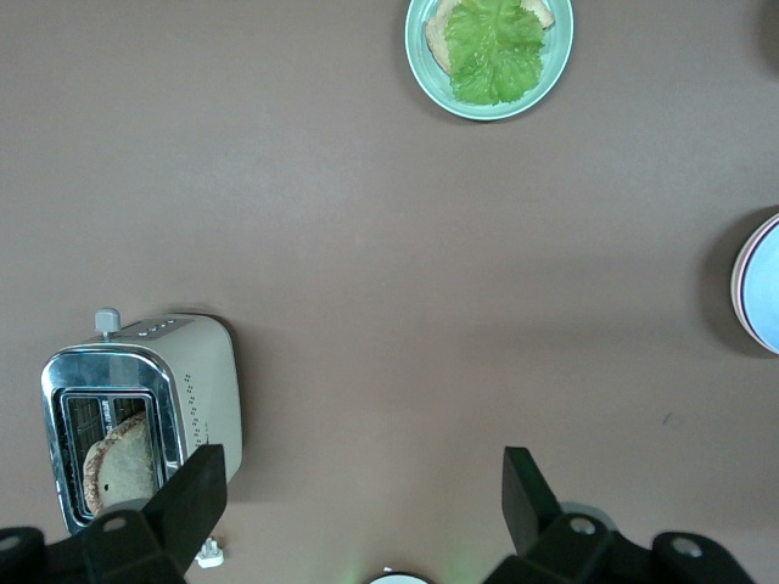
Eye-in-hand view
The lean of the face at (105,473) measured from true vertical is 24 deg.
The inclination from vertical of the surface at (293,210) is 90 deg.
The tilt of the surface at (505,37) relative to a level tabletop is 19 deg.
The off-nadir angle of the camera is 10 deg.
